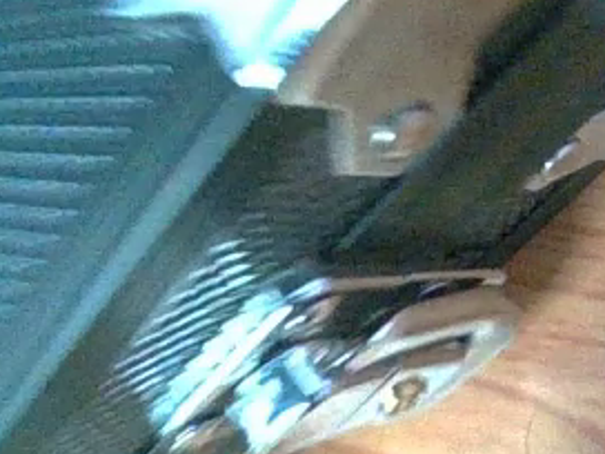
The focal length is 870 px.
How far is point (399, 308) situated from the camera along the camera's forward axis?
0.090 m

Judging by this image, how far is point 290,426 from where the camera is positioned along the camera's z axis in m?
0.092

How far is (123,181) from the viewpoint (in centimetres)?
6.7

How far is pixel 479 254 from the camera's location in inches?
3.99

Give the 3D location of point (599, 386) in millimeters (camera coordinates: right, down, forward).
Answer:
(37, 20, 103)

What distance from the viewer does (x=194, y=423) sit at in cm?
9.2

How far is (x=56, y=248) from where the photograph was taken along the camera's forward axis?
0.073m

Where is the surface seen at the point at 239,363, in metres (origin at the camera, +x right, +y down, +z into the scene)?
(-0.006, 0.013, 0.085)

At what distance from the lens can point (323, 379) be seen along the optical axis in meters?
0.087

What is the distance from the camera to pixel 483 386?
11.4cm

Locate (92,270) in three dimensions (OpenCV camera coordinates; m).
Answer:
(-0.016, 0.003, 0.070)

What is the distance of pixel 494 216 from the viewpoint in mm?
94
